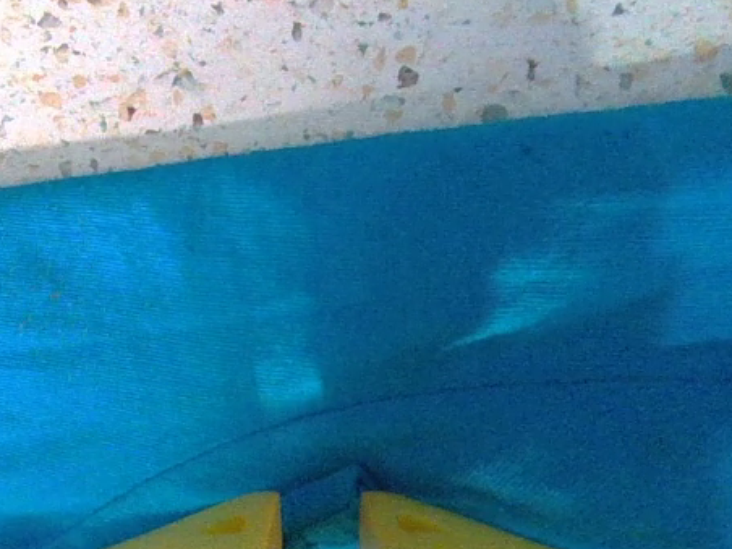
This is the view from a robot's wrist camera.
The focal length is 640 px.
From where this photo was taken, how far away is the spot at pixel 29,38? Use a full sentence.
The z-distance from the camera to the spot at pixel 29,38 is 108 millimeters.

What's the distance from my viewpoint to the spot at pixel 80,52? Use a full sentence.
In this image, the depth of the spot at pixel 80,52 is roughly 106 millimeters.

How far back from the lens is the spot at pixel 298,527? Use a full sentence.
The spot at pixel 298,527 is at a depth of 97 millimeters.

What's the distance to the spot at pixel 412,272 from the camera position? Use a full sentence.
From where the picture was taken, the spot at pixel 412,272 is about 93 millimeters away.

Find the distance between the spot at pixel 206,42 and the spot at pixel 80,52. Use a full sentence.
The spot at pixel 206,42 and the spot at pixel 80,52 sit about 24 millimeters from each other.

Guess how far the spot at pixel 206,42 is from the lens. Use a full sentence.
From the lens, the spot at pixel 206,42 is about 102 millimeters away.

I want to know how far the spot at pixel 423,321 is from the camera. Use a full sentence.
Measured from the camera, the spot at pixel 423,321 is 93 millimeters away.

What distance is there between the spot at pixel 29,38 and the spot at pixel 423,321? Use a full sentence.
Measured in 3D, the distance from the spot at pixel 29,38 to the spot at pixel 423,321 is 85 millimeters.

